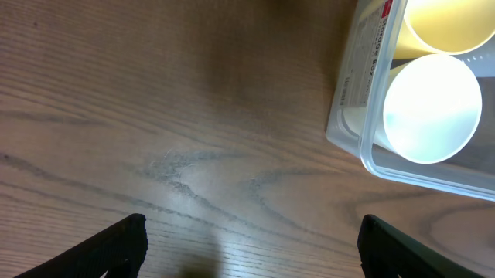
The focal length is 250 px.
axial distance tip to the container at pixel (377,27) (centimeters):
11.7
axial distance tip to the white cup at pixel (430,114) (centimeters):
10.5
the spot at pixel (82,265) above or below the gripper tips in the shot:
below
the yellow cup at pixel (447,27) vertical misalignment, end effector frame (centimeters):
up: 6.7
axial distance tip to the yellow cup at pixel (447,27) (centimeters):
14.2
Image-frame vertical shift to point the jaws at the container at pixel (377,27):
up
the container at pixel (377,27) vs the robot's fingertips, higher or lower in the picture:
higher
